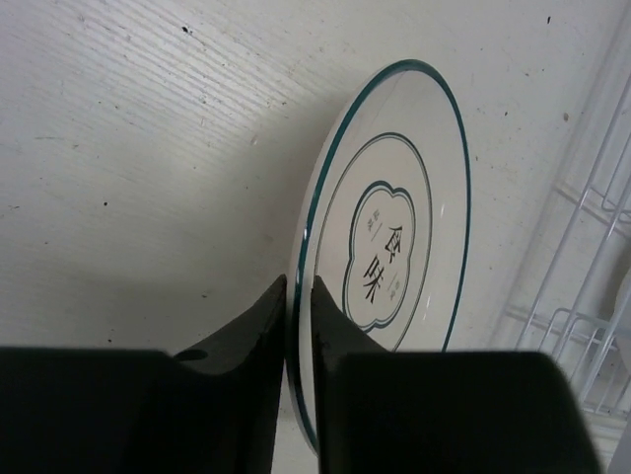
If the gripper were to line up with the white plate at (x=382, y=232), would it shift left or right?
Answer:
Right.
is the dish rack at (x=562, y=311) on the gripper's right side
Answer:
Yes.
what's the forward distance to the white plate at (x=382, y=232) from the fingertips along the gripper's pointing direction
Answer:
64 mm.
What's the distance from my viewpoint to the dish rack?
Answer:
347 mm.
